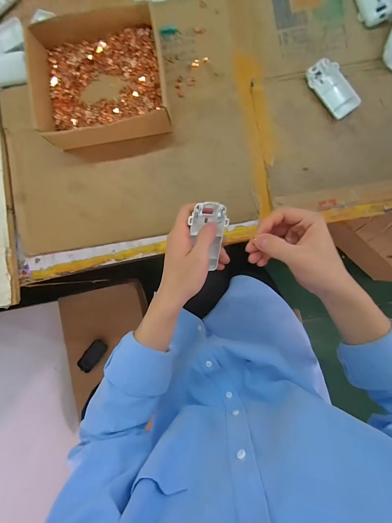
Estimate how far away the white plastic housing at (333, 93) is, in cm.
43.5
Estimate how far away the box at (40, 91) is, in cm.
44.2
